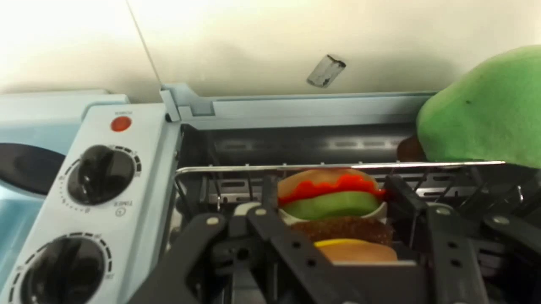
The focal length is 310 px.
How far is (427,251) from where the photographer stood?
0.096 metres

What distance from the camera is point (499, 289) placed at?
112mm

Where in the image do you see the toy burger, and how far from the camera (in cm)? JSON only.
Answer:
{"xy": [342, 230], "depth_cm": 14.8}

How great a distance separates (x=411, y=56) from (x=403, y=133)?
0.267 feet

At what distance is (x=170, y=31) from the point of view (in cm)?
20.0

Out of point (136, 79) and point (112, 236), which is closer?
point (112, 236)

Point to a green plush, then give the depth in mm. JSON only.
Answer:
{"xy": [486, 109], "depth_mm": 164}

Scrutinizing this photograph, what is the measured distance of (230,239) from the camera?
11.6cm

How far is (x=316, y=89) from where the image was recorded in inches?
9.41

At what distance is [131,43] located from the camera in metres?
0.207

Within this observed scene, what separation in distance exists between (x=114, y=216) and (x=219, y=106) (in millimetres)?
88

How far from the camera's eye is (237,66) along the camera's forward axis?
0.728ft

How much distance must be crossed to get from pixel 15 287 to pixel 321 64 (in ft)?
0.699

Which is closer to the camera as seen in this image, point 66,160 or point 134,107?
point 66,160

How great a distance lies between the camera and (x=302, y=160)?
30.7 centimetres

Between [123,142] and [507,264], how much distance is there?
7.94 inches

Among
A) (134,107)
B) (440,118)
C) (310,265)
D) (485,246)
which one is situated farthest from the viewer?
(134,107)

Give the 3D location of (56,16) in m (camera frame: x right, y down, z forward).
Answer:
(-0.133, -0.085, 0.192)

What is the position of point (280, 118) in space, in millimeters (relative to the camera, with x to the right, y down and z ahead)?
(6, -24, 210)
